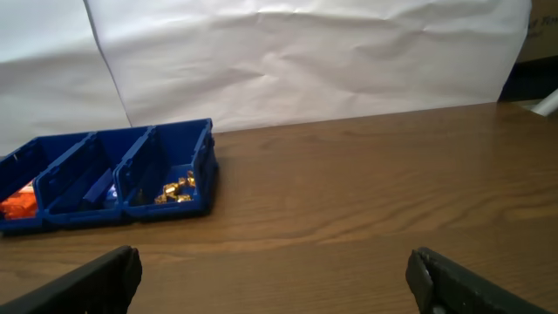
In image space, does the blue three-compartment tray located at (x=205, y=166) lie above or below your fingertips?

Above.

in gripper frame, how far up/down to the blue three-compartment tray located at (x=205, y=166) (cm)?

12.2 cm down.

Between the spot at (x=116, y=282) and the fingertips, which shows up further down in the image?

The spot at (x=116, y=282).

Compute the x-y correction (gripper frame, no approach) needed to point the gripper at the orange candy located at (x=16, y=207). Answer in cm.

35.0 cm left and 15.9 cm down.

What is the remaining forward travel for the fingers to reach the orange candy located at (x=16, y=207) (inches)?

8.7 in.

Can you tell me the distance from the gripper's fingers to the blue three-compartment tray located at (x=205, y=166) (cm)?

31.5 cm.

